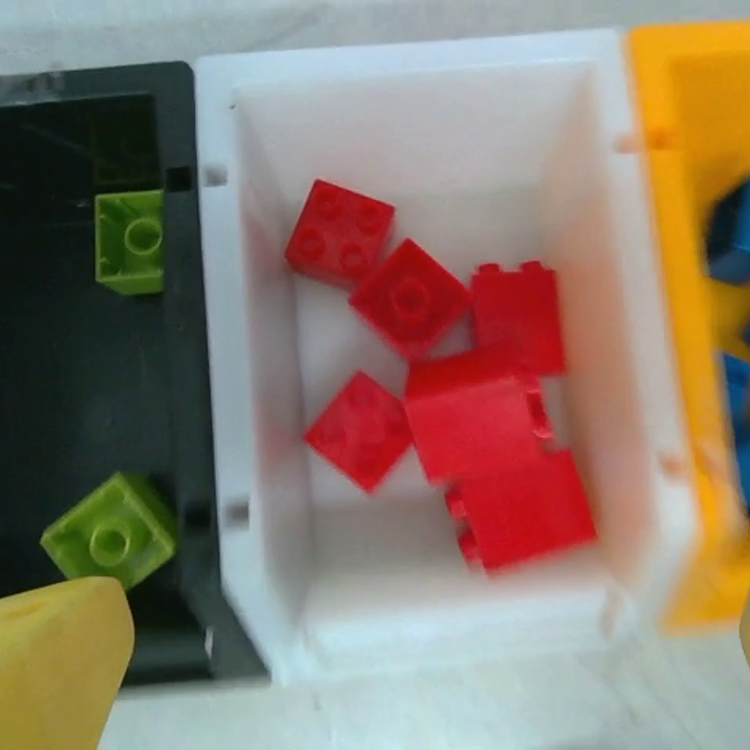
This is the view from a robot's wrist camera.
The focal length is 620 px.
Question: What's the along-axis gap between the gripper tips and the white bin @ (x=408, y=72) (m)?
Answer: Around 0.12 m.

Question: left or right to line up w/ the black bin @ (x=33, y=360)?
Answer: Left.

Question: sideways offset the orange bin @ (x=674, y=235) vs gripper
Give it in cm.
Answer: Right: 6 cm.

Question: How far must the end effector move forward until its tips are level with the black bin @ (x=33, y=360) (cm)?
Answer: Around 14 cm.

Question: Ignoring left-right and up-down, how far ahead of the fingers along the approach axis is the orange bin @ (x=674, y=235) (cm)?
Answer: Around 10 cm.

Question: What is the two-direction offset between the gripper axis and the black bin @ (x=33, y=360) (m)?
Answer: Left: 0.15 m, then down: 0.02 m.

